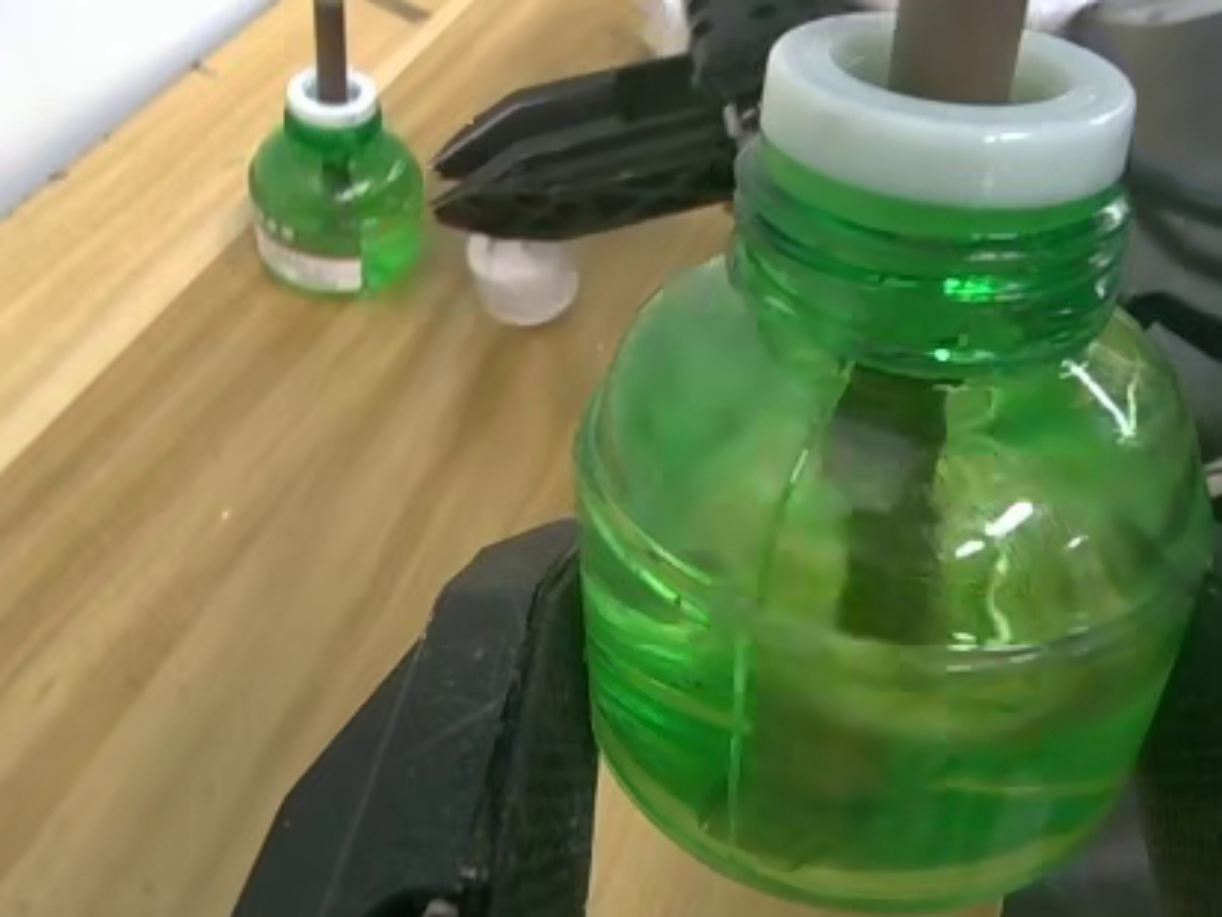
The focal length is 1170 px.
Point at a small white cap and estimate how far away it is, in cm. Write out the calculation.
Position in the image: (525, 279)
Opposite edges: (474, 279), (578, 279)
Span in the image = 578 - 474 = 104 px
Physical span ~ 2.7 cm
Distance from the camera = focal length * physical span / span in the image = 1170 * 2.7 / 104 = 30.4 cm
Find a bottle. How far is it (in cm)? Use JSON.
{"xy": [898, 513], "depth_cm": 6.7}
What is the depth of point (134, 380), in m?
0.279
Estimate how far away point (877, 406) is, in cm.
6.7
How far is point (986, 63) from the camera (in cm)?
6.4
